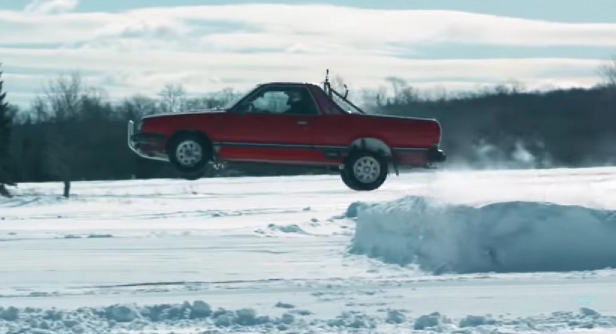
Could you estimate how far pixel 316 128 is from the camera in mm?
9117

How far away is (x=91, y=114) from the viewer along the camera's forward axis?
11336 mm

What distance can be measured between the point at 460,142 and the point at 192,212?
6591cm

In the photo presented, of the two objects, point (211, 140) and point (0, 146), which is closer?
point (211, 140)

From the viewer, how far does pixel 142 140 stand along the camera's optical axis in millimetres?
10164

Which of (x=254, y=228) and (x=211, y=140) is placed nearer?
(x=211, y=140)

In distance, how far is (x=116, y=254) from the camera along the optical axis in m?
55.6

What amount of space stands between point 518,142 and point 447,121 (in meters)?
1.16

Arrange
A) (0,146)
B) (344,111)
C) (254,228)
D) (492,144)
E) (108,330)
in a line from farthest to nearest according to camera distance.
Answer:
(254,228) → (108,330) → (0,146) → (492,144) → (344,111)

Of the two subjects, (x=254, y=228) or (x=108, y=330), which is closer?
(x=108, y=330)

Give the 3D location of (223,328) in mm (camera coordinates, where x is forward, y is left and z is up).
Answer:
(28125, 2087, -3981)

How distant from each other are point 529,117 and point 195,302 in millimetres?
19541

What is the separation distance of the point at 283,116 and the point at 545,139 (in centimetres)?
454

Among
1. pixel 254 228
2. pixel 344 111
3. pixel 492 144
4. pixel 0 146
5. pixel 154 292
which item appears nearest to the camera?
pixel 344 111

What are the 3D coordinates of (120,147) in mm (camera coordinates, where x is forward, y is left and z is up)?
(11945, 1972, 202)

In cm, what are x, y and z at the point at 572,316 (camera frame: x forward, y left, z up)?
(3020, -703, -397)

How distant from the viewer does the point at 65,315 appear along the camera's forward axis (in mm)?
29812

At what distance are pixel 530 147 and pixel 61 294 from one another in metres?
30.3

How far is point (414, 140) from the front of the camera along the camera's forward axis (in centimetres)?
980

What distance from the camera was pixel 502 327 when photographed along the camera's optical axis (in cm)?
2805

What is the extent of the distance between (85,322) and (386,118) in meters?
21.0

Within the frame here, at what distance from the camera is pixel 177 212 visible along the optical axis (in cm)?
7638

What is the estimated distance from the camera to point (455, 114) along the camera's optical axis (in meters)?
11.7
